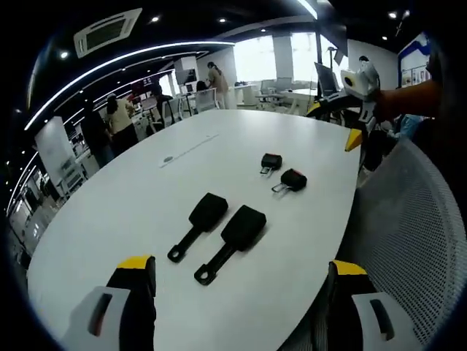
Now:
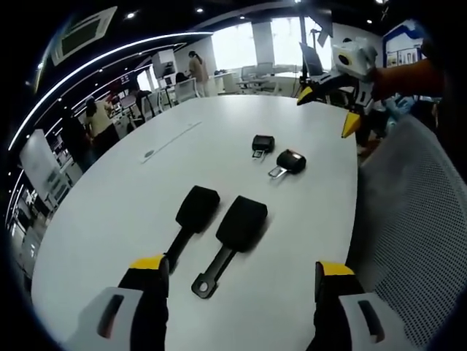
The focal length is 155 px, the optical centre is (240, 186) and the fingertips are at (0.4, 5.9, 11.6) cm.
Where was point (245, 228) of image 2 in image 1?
[246, 232]
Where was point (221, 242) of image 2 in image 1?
[224, 241]
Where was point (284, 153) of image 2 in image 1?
[288, 171]
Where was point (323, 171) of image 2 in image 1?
[322, 190]
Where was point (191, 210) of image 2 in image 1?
[202, 213]
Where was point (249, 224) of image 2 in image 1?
[249, 228]
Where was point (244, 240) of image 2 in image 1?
[243, 242]
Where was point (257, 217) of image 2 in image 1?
[256, 224]
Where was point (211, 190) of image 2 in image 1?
[221, 198]
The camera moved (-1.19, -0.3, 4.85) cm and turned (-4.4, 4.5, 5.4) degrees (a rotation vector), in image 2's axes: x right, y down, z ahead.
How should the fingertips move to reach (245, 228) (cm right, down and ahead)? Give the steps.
In image 1: (246, 232)
Lens distortion: small
Without the rotation = (246, 232) rotated by (4.4, -4.5, -5.4) degrees = (237, 219)
Parallax in y = 219 - 228 = -9 px, too small to triangulate
Depth ≈ 20.4 cm
Right of the camera = (x - centre x) · depth / focal length = (245 - 240) · 20.4 / 155 = 0.7 cm
Down from the camera = (y - centre y) · depth / focal length = (228 - 186) · 20.4 / 155 = 5.5 cm
From the fingertips = (right, down, depth) - fingertips = (0.7, 5.5, 20.4) - (0.4, 5.9, 11.6) = (0.3, -0.4, 8.8) cm
If I closed now, would that point be between the fingertips? no
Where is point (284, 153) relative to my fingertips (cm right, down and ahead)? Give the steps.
In image 1: (288, 171)
Lens distortion: small
Without the rotation = (288, 171) rotated by (4.4, -4.5, -5.4) degrees = (273, 155)
Parallax in x = 273 - 284 = -11 px
Pixels from centre = 273 - 240 = 33 px
Depth = (focal length · move right - pixels from centre · move ahead) / parallax = (155 · (-1.19) - 33 · 4.85) / (-11) = (-184.45 - 160.05) / (-11) = -344.5 / (-11) = 31.3 cm
Right of the camera ≈ 9.1 cm
Down from the camera ≈ -7.1 cm
From the fingertips = (right, down, depth) - fingertips = (9.1, -7.1, 31.3) - (0.4, 5.9, 11.6) = (8.7, -13.0, 19.7) cm
If I closed now, would that point be between the fingertips? no
